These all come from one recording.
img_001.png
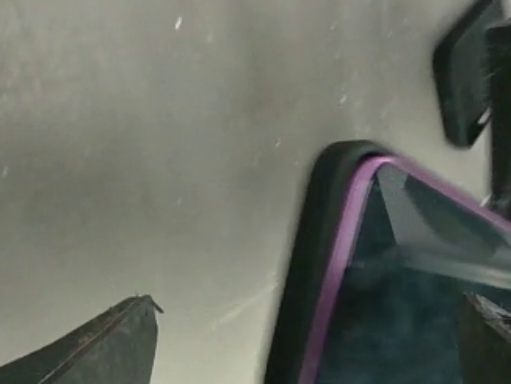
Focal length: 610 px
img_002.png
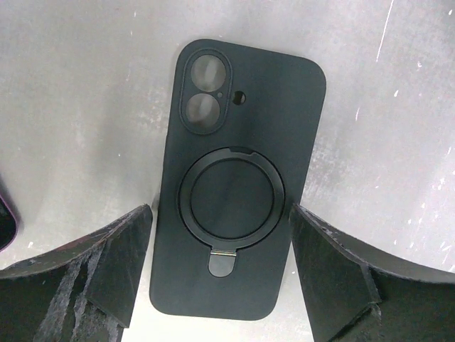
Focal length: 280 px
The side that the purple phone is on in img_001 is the right.
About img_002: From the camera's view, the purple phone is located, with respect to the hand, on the left.
